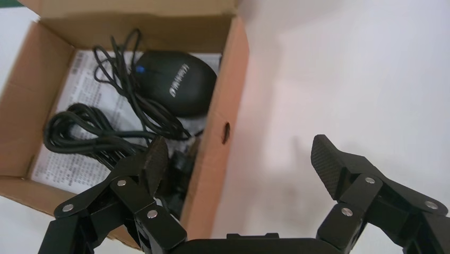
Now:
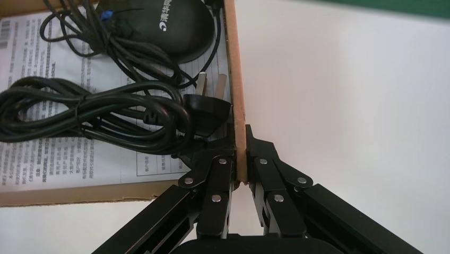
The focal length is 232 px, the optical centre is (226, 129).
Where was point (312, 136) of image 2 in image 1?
[405, 169]
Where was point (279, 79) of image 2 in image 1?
[330, 90]
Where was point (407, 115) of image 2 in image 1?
out of view
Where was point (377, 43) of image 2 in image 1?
out of view
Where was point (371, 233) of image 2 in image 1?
on the gripper
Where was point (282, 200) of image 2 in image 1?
on the gripper
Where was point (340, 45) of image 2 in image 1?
[412, 26]
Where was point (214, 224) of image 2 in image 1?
on the gripper
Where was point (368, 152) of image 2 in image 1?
out of view
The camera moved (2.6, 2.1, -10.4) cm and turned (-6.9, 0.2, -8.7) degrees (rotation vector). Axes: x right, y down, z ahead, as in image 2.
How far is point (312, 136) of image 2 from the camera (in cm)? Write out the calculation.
In image 1: (405, 169)
Lens distortion: small
Without the rotation = (405, 169) rotated by (6.9, -0.2, 8.7) degrees = (394, 167)
Parallax in x = 394 − 312 = 82 px
Pixels from centre = 394 − 226 = 168 px
Depth = (focal length × move right − pixels from centre × move ahead) ÷ parallax = (232 × 2.6 − 168 × (-10.4)) ÷ 82 = (603.2 − (-1747.2)) ÷ 82 = 2350.4 ÷ 82 = 28.7 cm
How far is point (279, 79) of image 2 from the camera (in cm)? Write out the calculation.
In image 1: (330, 90)
Lens distortion: small
Without the rotation = (330, 90) rotated by (6.9, -0.2, 8.7) degrees = (338, 77)
Parallax in x = 338 − 279 = 59 px
Pixels from centre = 338 − 226 = 112 px
Depth = (focal length × move right − pixels from centre × move ahead) ÷ parallax = (232 × 2.6 − 112 × (-10.4)) ÷ 59 = (603.2 − (-1164.8)) ÷ 59 = 1768 ÷ 59 = 30.0 cm
